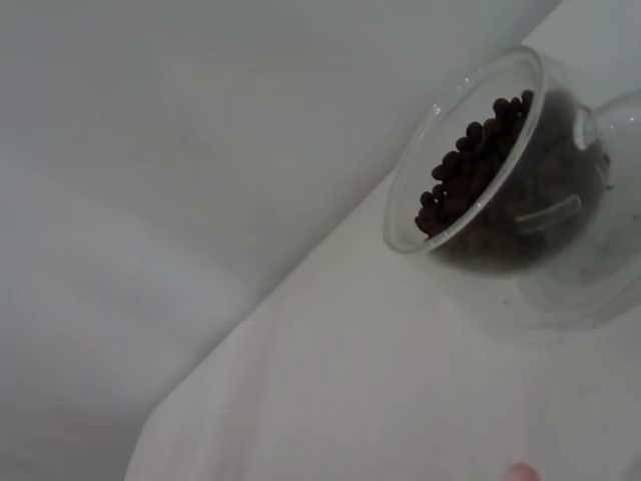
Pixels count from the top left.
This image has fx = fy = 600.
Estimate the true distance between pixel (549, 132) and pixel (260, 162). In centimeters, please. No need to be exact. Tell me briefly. Approximately 36 cm.
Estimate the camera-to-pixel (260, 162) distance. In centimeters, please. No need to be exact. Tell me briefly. That's 54 cm.
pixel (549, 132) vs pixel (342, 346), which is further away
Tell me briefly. Probably pixel (342, 346).
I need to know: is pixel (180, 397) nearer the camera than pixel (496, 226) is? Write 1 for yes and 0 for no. 0
